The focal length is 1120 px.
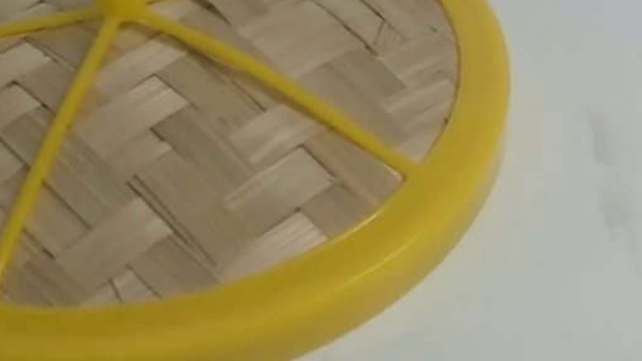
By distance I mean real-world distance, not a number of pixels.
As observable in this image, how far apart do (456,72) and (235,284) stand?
93mm

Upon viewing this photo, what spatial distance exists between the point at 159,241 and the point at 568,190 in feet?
0.368

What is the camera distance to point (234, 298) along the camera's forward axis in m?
0.267

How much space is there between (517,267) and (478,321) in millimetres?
20

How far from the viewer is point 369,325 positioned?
0.927 feet

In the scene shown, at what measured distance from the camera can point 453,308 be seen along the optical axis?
28.5 centimetres

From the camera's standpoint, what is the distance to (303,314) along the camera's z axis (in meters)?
0.267

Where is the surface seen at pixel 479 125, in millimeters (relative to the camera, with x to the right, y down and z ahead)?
(42, -14, 302)

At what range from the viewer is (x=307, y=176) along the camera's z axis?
0.946ft

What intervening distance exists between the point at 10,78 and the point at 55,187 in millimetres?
47

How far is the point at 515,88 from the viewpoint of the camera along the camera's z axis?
0.341 m

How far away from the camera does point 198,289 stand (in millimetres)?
268

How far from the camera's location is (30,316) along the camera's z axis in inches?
10.50

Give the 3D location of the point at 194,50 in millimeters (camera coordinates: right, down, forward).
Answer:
(-36, -37, 317)

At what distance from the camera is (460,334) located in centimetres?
27.9

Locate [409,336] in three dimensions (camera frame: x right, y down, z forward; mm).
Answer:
(22, 39, 279)

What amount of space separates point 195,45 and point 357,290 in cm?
9.0

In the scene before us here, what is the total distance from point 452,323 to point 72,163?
10.7cm
